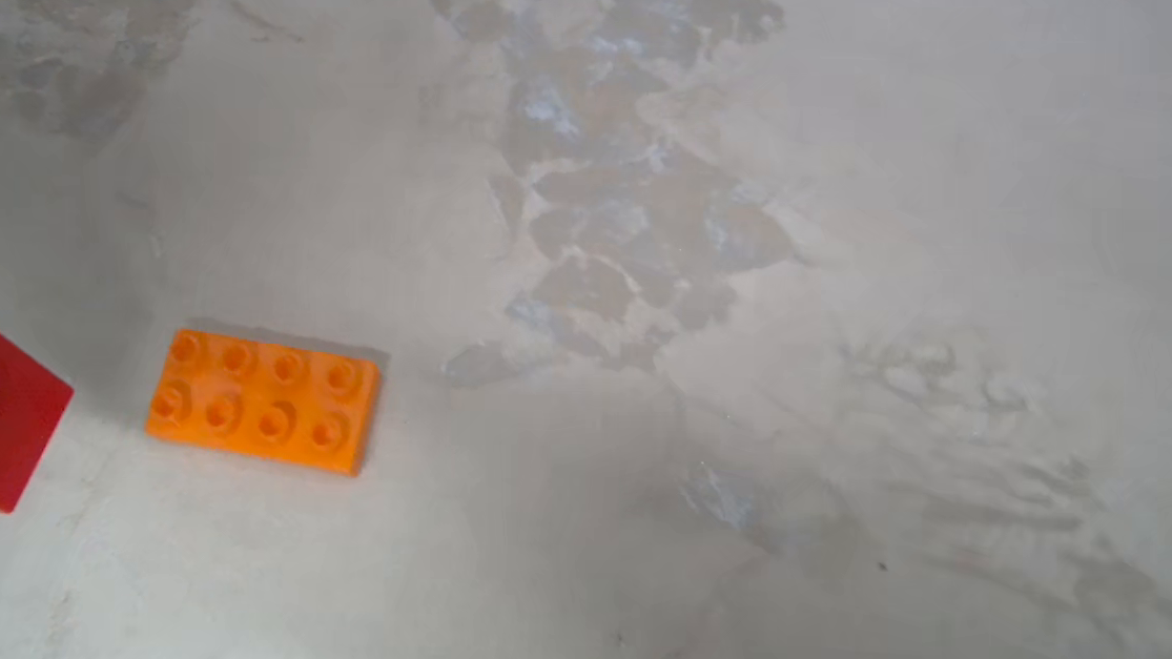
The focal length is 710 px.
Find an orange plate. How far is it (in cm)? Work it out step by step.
Position in the image: (241, 395)
Edges: (160, 379), (368, 420)
Apparent size = √((368 - 160)² + (420 - 379)²) = 212 px
Physical size ≈ 6.5 cm
Distance = focal length × physical size / apparent size = 710 × 6.5 / 212 = 21.8 cm
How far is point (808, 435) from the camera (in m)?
0.207
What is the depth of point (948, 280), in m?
0.220
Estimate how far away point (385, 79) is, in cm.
25.5
